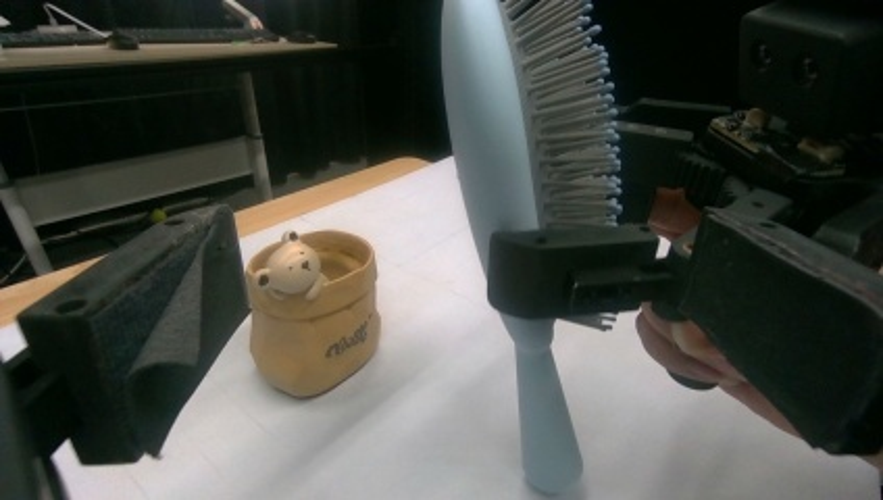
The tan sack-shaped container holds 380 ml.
Would a 2 centimeters slot accommodate the little bear located at 288,267 widthwise? Answer in JSON.
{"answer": false}
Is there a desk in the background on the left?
Yes, there is a desk in the background on the left.
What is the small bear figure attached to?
The small bear is at the rim of the tan sack-shaped pot.
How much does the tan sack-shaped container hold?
The tan sack-shaped container holds 380 ml.
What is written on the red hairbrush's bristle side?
The hairbrush is light blue, not red, and no writing is visible there.
